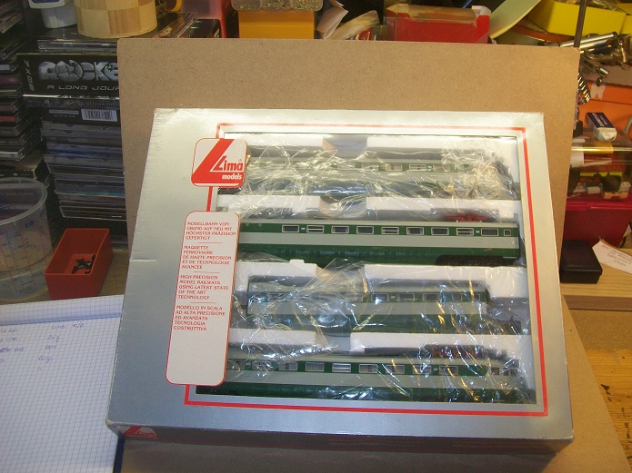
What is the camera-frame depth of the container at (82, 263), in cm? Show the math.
Opposite edges: (78, 228), (78, 298)
Physical size parallel to the image plane ≈ 8.3 cm
Size in pixels = 298 - 228 = 70 px
Focal length ≈ 660 px
Distance from the camera = focal length × physical size / size in pixels = 660 × 8.3 / 70 = 78.3 cm
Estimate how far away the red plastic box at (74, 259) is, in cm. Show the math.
Opposite edges: (78, 228), (78, 298)
Physical size parallel to the image plane ≈ 8.3 cm
Size in pixels = 298 - 228 = 70 px
Distance from the camera = focal length × physical size / size in pixels = 660 × 8.3 / 70 = 78.3 cm
